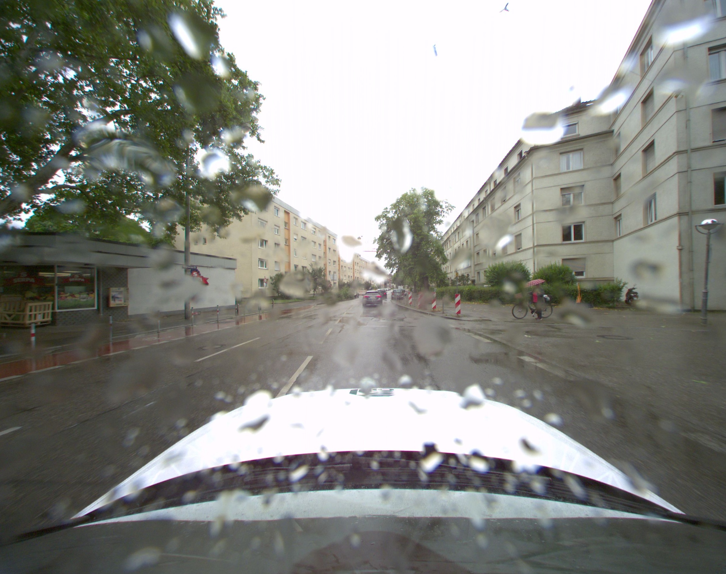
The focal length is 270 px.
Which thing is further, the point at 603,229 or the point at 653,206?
the point at 603,229

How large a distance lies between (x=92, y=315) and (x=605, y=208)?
35.0m

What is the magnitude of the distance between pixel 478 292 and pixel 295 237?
35.4 metres

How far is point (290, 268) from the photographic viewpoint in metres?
46.1

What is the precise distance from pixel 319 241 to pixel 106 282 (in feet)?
150

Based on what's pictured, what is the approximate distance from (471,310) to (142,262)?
60.5 ft

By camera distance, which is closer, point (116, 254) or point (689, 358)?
point (689, 358)

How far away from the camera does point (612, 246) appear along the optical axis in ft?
70.7

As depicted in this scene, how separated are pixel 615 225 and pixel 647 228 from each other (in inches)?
221

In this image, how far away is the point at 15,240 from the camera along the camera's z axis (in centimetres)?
1237

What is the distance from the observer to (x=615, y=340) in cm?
691

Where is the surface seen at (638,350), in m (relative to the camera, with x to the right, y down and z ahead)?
(5.74, 1.37, 5.76)

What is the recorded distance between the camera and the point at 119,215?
1480 centimetres

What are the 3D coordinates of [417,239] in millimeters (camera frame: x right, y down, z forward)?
(6900, -6428, 38260)

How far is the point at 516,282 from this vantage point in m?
21.5

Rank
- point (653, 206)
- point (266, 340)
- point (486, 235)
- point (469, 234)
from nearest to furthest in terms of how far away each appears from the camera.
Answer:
point (266, 340) < point (653, 206) < point (486, 235) < point (469, 234)

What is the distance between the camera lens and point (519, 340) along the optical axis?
23.8ft

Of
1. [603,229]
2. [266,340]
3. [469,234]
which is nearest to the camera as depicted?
[266,340]

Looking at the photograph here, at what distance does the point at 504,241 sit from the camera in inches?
1259

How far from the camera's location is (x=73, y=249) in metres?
13.2

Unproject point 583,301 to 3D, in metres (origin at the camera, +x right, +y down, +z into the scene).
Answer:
(12.59, 0.92, 15.85)

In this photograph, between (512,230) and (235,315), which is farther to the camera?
(512,230)

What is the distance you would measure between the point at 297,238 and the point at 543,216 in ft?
125
